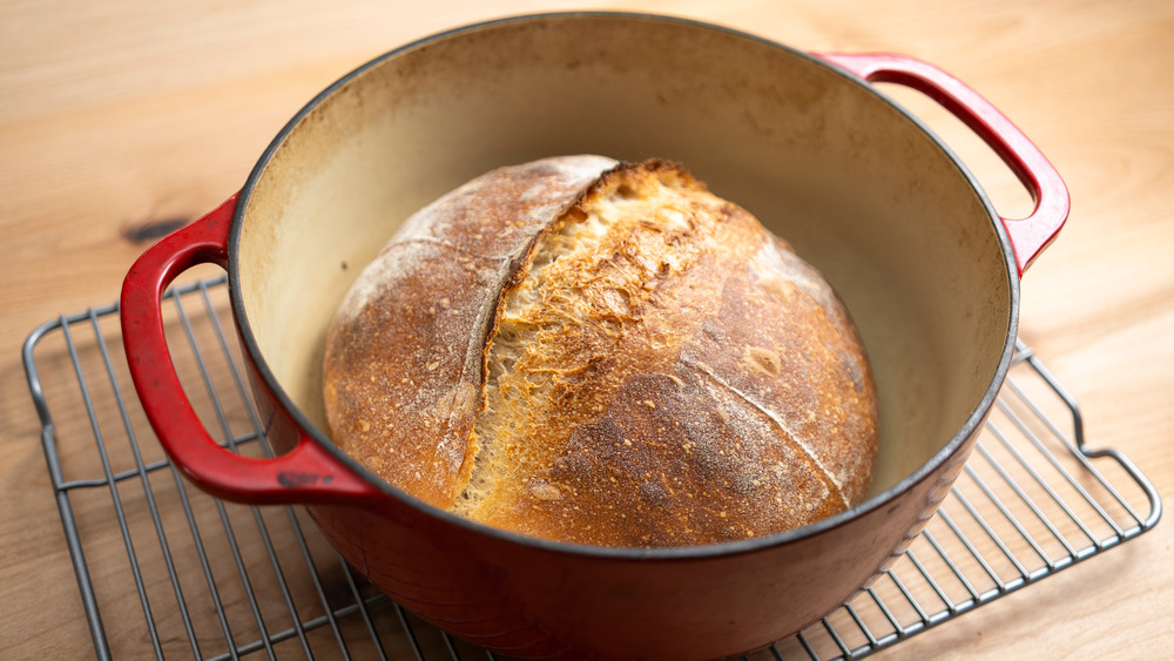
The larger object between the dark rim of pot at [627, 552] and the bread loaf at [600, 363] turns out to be the dark rim of pot.
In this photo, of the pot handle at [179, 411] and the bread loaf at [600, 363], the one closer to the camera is the pot handle.
